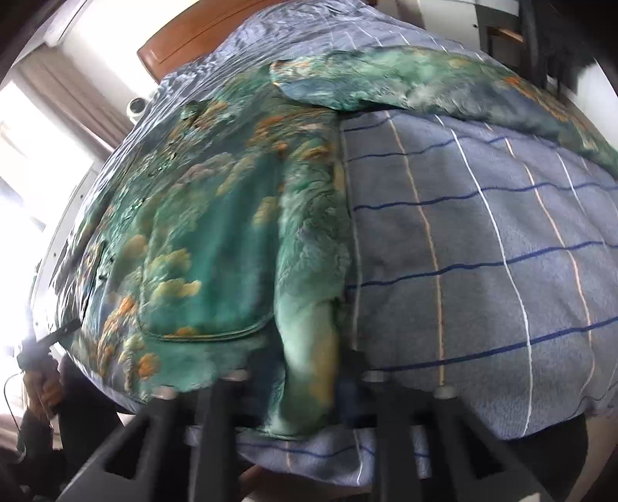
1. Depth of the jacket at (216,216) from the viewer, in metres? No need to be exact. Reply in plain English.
Maybe 0.16 metres.
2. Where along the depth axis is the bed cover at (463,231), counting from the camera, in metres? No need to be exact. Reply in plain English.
Roughly 0.12 metres.
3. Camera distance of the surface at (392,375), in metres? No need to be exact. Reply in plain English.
0.10 metres or so.
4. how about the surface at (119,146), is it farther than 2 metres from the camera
No
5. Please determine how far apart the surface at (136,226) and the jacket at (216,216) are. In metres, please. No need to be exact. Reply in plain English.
My estimate is 0.13 metres.
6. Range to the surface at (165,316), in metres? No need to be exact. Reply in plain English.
0.15 metres from the camera.
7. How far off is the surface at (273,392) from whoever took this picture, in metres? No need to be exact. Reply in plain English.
Depth: 0.09 metres.
